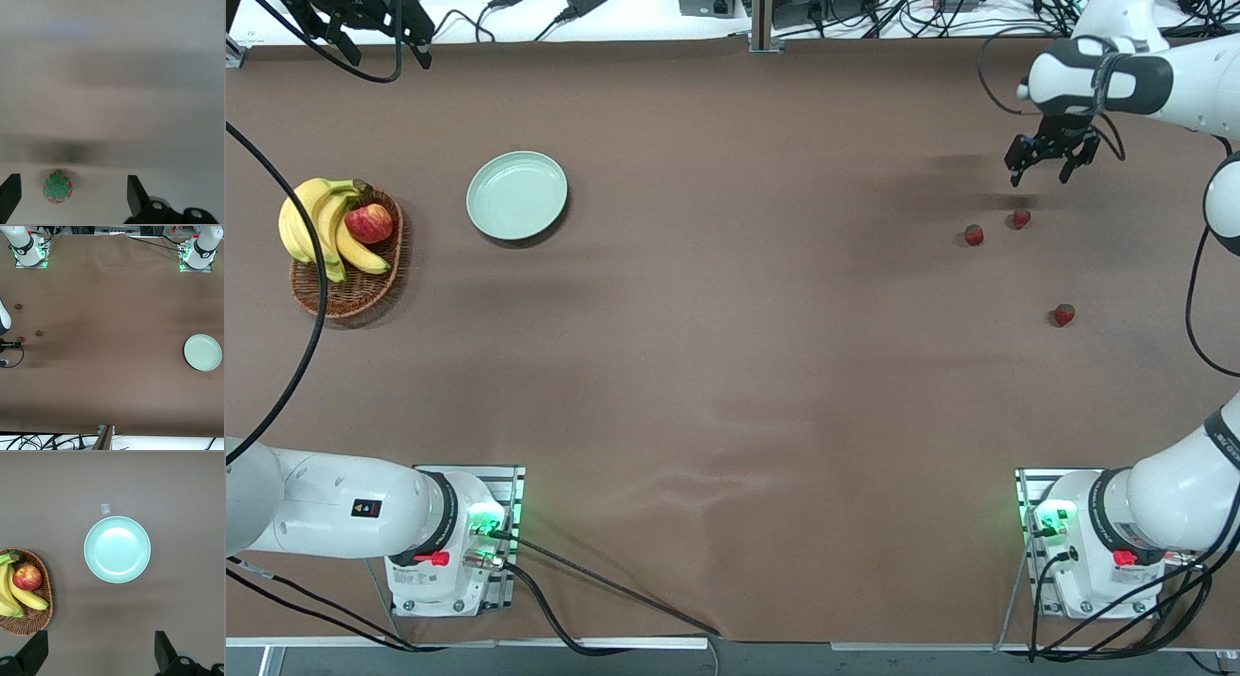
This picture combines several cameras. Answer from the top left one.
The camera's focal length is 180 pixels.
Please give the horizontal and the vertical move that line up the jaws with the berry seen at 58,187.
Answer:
left: 2.1 centimeters, down: 2.4 centimeters
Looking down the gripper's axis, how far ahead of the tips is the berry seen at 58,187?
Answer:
2.7 centimeters
